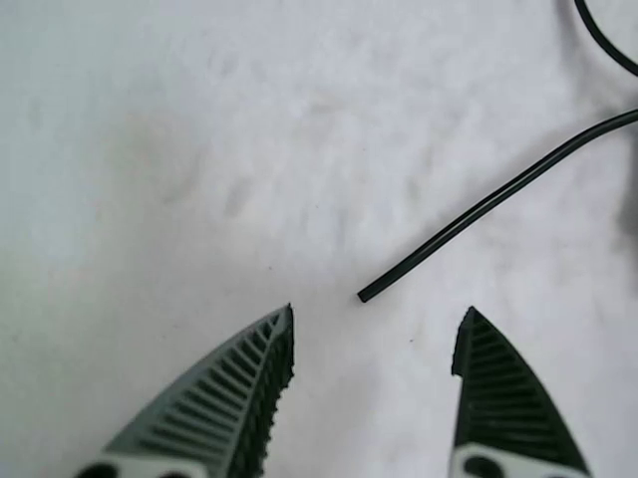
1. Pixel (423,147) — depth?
14.7cm
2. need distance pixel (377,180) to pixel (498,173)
3.8cm
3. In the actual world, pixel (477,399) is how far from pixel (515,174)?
7.8cm
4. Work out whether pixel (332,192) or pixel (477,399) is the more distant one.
pixel (332,192)
